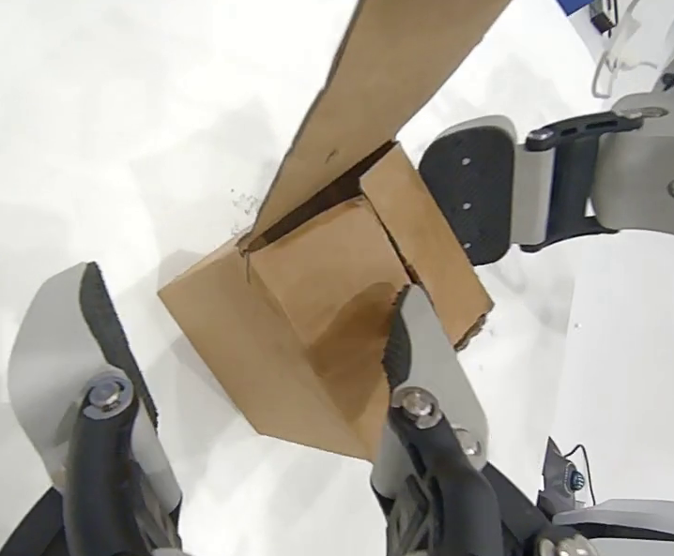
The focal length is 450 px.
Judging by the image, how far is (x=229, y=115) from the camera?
220 millimetres

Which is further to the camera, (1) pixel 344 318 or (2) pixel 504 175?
(2) pixel 504 175

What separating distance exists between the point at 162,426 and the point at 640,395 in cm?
226.6

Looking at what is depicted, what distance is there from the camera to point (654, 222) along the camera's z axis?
6.82 inches

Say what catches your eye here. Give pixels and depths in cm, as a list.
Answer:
- carton (293,328): 13.1 cm

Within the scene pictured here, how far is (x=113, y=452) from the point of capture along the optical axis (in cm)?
7.2

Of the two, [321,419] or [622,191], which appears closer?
[321,419]

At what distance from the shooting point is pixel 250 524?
0.191 meters

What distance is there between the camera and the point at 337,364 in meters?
0.136

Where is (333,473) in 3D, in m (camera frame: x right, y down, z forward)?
(-0.001, 0.098, 0.223)

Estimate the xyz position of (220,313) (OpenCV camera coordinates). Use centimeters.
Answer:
(-4.1, 1.3, 15.6)

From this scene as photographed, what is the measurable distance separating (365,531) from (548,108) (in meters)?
0.387

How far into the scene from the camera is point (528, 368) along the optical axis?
342mm

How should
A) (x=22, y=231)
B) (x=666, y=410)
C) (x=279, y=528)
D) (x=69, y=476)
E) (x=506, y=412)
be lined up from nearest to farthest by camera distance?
(x=69, y=476), (x=22, y=231), (x=279, y=528), (x=506, y=412), (x=666, y=410)

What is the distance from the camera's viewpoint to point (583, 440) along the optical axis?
168.1 cm

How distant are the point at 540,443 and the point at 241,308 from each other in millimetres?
286

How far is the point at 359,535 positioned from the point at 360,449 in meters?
0.114

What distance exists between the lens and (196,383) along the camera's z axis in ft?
0.614
